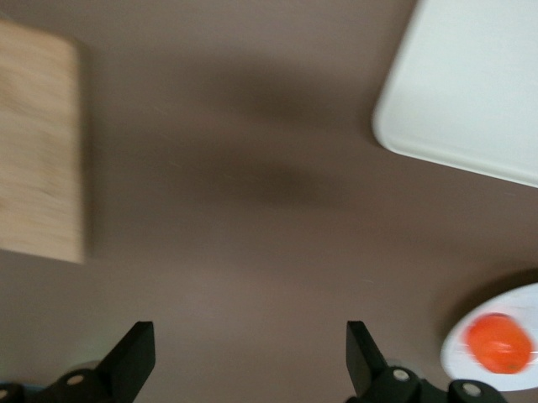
Measured from the fingertips, the orange is 0.41m away.
Along the tool axis, the white plate @ (x=458, y=104) sits beyond the tool tip by 0.15m.
To center the white plate @ (x=458, y=104) on the tool axis, the gripper moves 0.18m right and 0.14m up.
